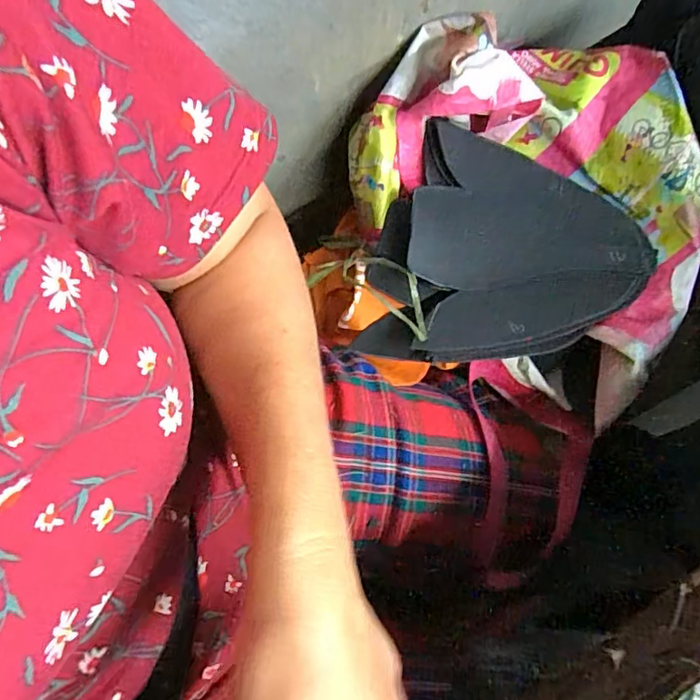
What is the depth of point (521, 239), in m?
0.48
